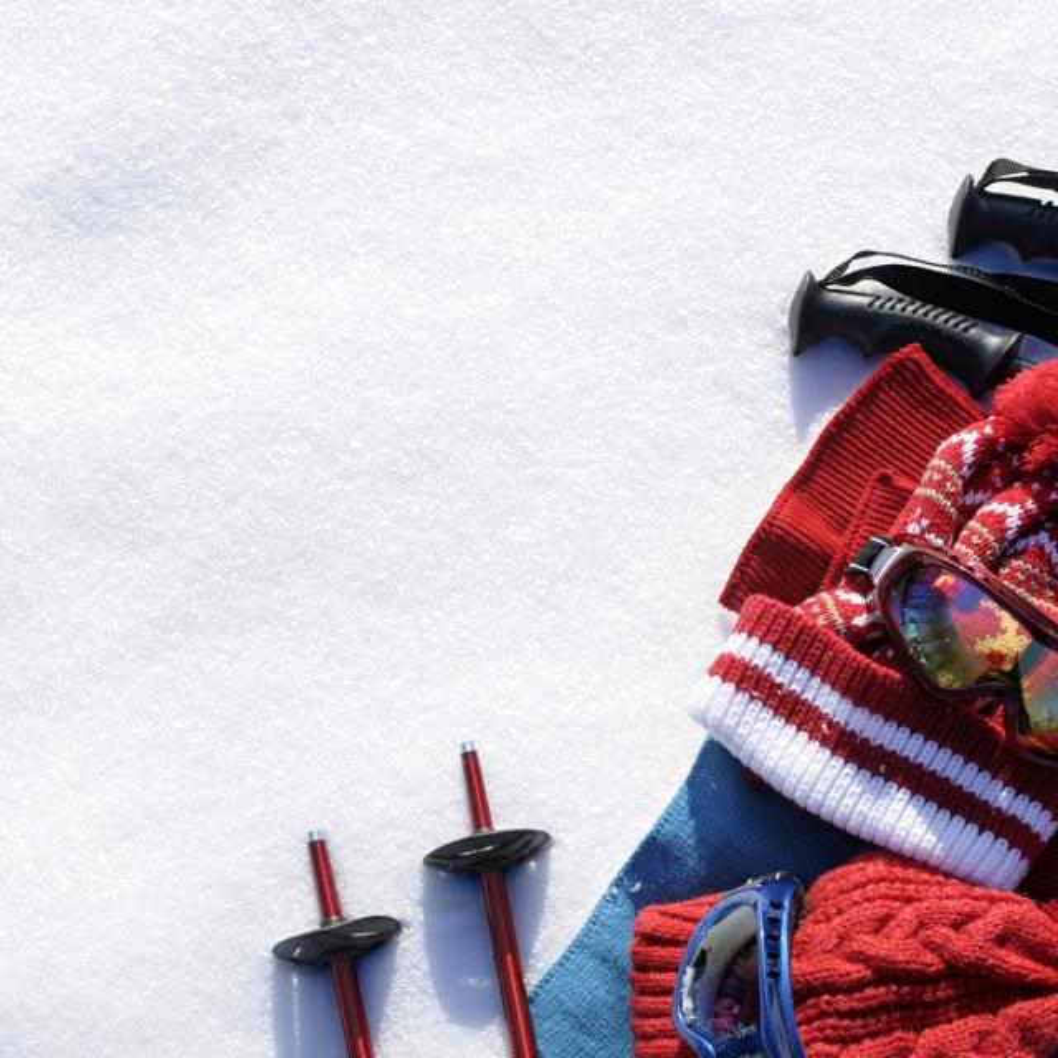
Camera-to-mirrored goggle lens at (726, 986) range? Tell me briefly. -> The depth is 1.30 meters.
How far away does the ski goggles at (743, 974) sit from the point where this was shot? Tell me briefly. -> 1.30 meters, roughly.
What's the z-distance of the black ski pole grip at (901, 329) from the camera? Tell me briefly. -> The depth is 1.43 meters.
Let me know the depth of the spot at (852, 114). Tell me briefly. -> About 1.48 meters from the camera.
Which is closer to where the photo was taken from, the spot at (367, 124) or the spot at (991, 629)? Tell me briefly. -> The spot at (991, 629), I think.
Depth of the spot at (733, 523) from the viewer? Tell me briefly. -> Close to 1.44 meters.
